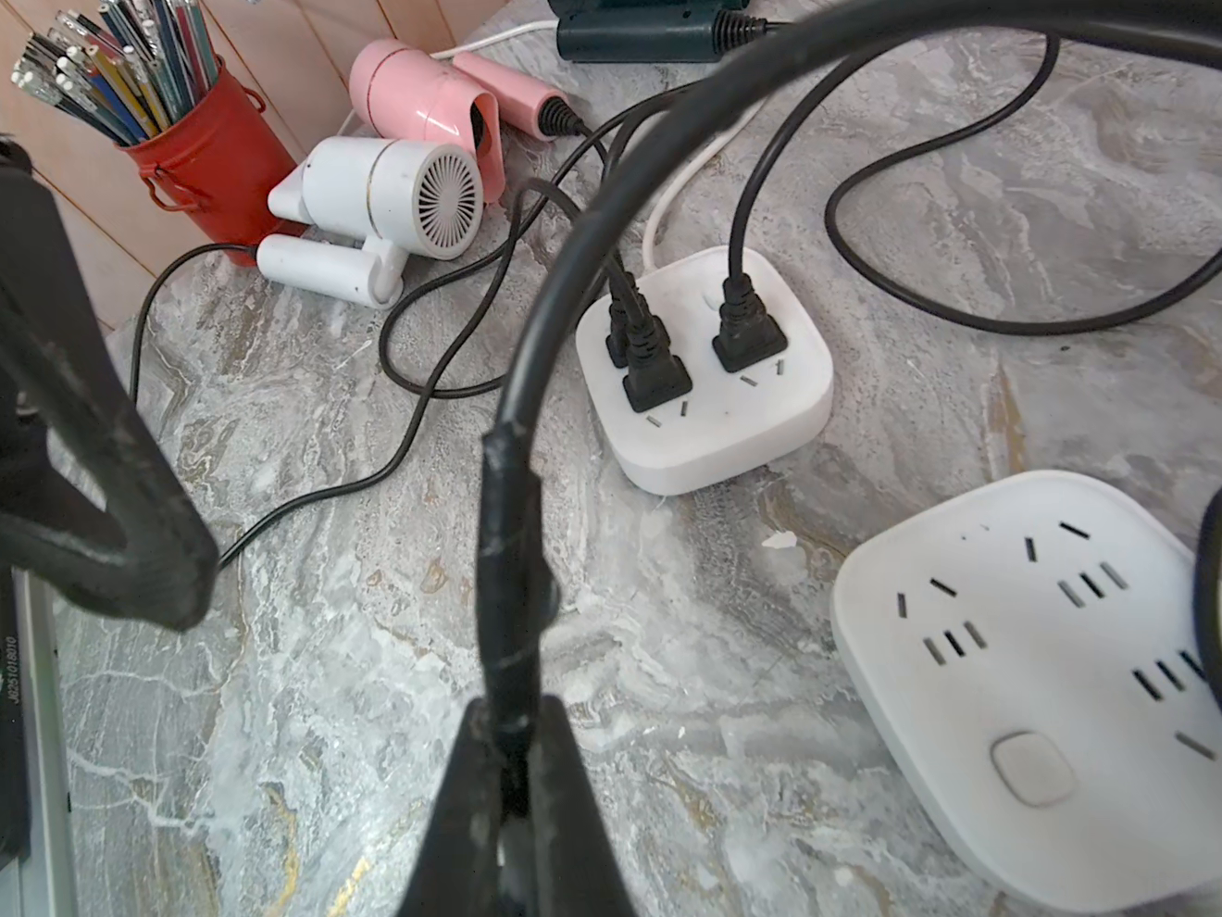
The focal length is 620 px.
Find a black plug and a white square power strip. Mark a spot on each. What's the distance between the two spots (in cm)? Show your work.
Black plug: at (750, 338), depth ~ 25.0 cm
White square power strip: at (755, 412), depth ~ 24.6 cm
Offset in the image plane ~ 2.8 cm
Depth offset = 25.0 - 24.6 = 0.4 cm
Straight-line distance = sqrt(offset in the image plane**2 + depth offset**2) = sqrt(2.8**2 + 0.4**2) = 2.8 cm
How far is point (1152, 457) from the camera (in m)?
0.217
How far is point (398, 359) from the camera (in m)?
0.381
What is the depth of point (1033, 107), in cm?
30.8
